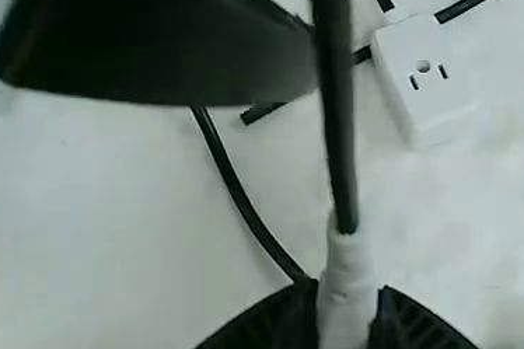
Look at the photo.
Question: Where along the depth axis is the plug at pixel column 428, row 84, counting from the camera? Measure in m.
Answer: 0.245

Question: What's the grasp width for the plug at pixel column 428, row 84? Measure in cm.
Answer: 3.2

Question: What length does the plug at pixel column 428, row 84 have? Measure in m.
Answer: 0.054

